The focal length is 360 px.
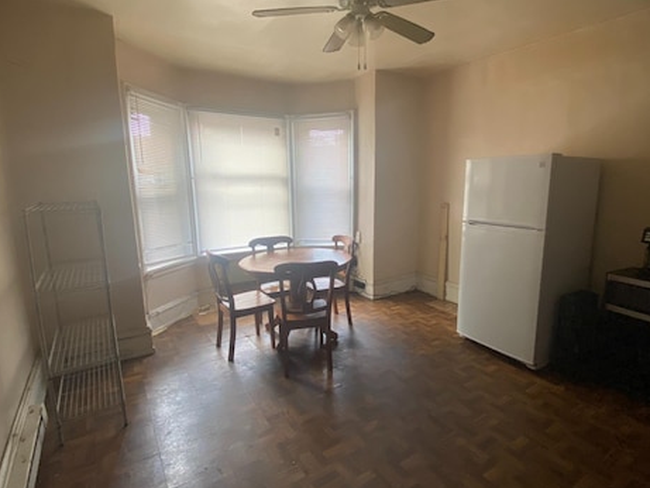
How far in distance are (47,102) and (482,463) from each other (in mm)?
3434

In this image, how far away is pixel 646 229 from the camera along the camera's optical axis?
7.47 feet

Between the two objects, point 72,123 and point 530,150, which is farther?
point 530,150

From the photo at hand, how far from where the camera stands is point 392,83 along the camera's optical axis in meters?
3.92

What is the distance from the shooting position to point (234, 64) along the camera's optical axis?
11.9 ft

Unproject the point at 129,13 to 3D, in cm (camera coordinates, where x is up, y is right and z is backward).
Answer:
(160, -134, -258)

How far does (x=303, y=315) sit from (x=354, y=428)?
3.02 ft

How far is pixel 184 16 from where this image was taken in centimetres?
260

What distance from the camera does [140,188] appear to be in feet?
11.1

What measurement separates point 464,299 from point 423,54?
7.51 feet

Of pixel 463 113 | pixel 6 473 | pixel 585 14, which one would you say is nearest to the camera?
pixel 6 473

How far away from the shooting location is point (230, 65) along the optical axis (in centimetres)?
367

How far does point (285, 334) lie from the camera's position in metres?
2.70

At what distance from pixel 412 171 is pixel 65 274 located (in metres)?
3.42

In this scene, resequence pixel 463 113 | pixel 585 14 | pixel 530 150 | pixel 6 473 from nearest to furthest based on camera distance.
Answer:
pixel 6 473 → pixel 585 14 → pixel 530 150 → pixel 463 113

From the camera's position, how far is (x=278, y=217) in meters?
4.51

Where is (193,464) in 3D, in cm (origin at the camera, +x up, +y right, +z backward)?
(-112, -66, -185)

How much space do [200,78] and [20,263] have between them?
8.01 ft

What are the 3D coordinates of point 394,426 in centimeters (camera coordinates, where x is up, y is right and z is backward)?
(-106, 41, -205)

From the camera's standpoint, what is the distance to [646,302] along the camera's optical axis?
215 centimetres

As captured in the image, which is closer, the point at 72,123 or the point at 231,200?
the point at 72,123

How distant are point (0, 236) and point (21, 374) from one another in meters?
0.79

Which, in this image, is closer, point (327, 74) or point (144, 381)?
point (144, 381)
